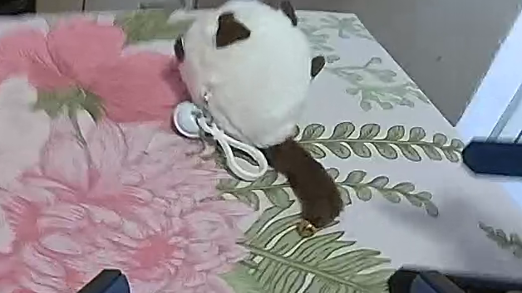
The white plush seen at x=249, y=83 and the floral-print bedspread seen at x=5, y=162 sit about 5.5 inches from each other.
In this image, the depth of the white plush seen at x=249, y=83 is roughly 13.3 inches.
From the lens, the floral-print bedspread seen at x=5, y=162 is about 12.1 inches away.
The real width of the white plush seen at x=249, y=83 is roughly 2.9 inches.
